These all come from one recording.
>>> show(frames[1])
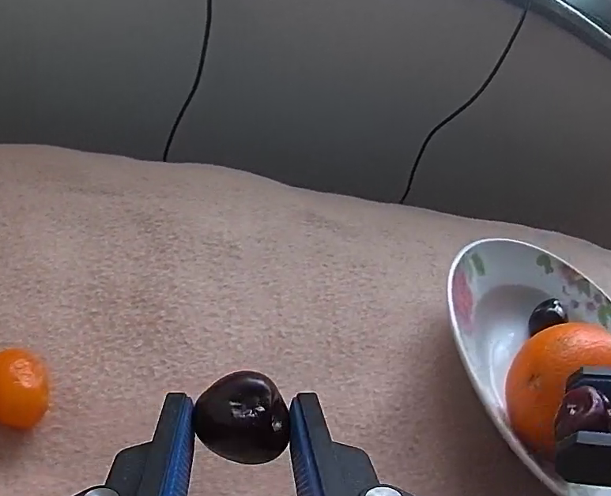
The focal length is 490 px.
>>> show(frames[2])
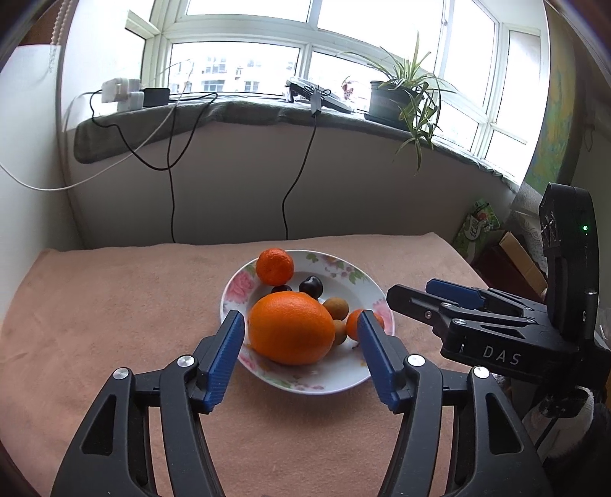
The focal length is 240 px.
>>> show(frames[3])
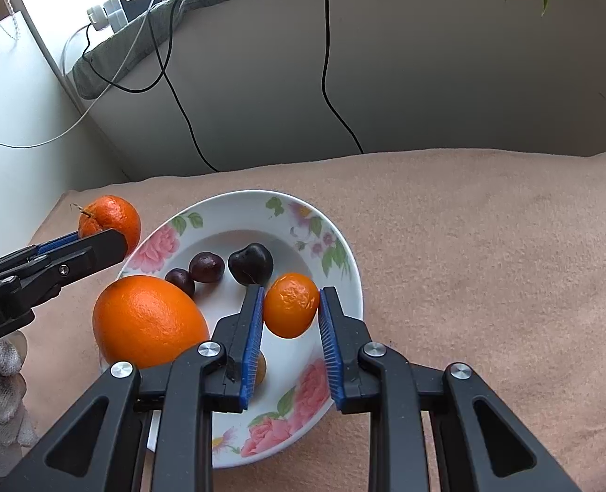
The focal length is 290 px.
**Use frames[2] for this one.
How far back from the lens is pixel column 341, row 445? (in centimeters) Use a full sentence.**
The estimated depth of pixel column 341, row 445 from the camera is 14.6 centimetres.

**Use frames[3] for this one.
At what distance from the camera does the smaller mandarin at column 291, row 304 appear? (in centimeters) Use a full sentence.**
Looking through the camera, the smaller mandarin at column 291, row 304 is about 11.3 centimetres away.

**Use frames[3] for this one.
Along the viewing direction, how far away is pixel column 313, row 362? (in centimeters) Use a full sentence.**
The depth of pixel column 313, row 362 is 13.4 centimetres.

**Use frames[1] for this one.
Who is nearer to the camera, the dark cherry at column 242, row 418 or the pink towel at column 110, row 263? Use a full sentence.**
The nearer to the camera, of the dark cherry at column 242, row 418 and the pink towel at column 110, row 263, is the dark cherry.

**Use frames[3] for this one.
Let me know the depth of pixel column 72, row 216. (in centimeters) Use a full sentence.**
The camera is separated from pixel column 72, row 216 by 34.4 centimetres.

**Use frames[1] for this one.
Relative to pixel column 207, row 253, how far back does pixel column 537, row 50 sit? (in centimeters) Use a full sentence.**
The depth of pixel column 537, row 50 minus the depth of pixel column 207, row 253 comes out to 20.6 centimetres.

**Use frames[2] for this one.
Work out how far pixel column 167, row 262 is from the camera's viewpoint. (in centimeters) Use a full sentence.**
The distance from the camera to pixel column 167, row 262 is 28.3 centimetres.

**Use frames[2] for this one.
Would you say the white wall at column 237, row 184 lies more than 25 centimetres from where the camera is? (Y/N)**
Y

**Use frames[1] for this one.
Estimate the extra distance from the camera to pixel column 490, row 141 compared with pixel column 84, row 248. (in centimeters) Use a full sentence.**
Compared with pixel column 84, row 248, pixel column 490, row 141 is farther from the lens by 28.8 centimetres.

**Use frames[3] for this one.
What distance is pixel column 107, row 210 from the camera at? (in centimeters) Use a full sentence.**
The camera depth at pixel column 107, row 210 is 13.2 centimetres.

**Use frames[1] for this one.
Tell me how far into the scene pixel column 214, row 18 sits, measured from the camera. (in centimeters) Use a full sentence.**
Pixel column 214, row 18 appears at a camera distance of 34.8 centimetres.

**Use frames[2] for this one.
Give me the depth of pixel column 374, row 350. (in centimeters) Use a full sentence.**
The camera depth at pixel column 374, row 350 is 8.7 centimetres.

